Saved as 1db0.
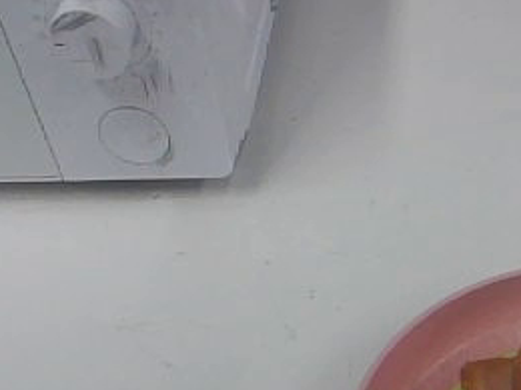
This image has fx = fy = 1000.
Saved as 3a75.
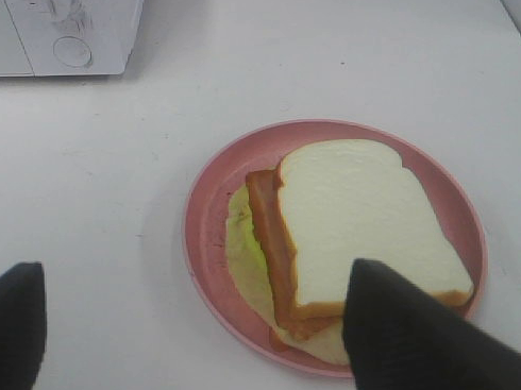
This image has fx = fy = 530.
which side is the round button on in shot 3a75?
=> left
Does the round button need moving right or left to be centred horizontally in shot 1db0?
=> right
